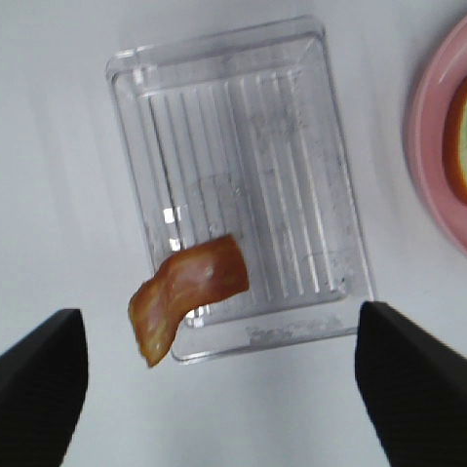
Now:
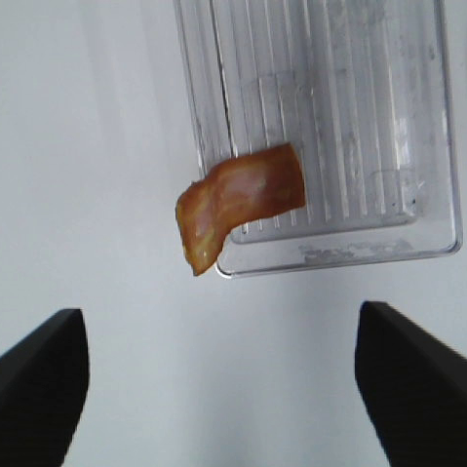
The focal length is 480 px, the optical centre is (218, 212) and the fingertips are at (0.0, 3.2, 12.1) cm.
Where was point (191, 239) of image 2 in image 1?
[144, 334]
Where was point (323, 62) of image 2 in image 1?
[253, 165]
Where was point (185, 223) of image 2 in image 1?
[138, 321]
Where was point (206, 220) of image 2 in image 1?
[157, 314]
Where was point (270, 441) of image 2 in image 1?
out of view
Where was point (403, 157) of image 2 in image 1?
[329, 242]
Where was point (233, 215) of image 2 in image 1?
[185, 303]
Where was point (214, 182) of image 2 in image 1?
[164, 277]
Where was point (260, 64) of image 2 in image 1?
[200, 169]
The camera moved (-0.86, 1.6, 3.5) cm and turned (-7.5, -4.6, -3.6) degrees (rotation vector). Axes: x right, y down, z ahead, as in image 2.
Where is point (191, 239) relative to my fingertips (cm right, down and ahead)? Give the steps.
In image 1: (144, 334)
Lens distortion: small
With the camera's turn undone = (144, 334) rotated by (7.5, 4.6, 3.6) degrees = (179, 265)
Parallax in y = 265 - 239 = 26 px
Pixels from centre = 265 - 212 = 53 px
Depth = (focal length * move down - pixels from centre * move ahead) / parallax = (480 * 1.6 - 53 * 3.5) / 26 = (768 - 185.5) / 26 = 582.5 / 26 = 22.4 cm
Right of the camera = (x - centre x) * depth / focal length = (191 - 218) * 22.4 / 480 = -1.3 cm
Down from the camera = (y - centre y) * depth / focal length = (239 - 212) * 22.4 / 480 = 1.3 cm
From the fingertips = (right, down, depth) - fingertips = (-1.3, 1.3, 22.4) - (0.0, 3.2, 12.1) = (-1.3, -1.9, 10.3) cm
Between the fingers? no
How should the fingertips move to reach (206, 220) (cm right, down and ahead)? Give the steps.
In image 1: (157, 314)
Lens distortion: small
With the camera's turn undone = (157, 314) rotated by (7.5, 4.6, 3.6) degrees = (192, 247)
Parallax in y = 247 - 220 = 27 px
Pixels from centre = 247 - 212 = 35 px
Depth = (focal length * move down - pixels from centre * move ahead) / parallax = (480 * 1.6 - 35 * 3.5) / 27 = (768 - 122.5) / 27 = 645.5 / 27 = 23.9 cm
Right of the camera = (x - centre x) * depth / focal length = (206 - 218) * 23.9 / 480 = -0.6 cm
Down from the camera = (y - centre y) * depth / focal length = (220 - 212) * 23.9 / 480 = 0.4 cm
From the fingertips = (right, down, depth) - fingertips = (-0.6, 0.4, 23.9) - (0.0, 3.2, 12.1) = (-0.6, -2.8, 11.8) cm
Between the fingers? no
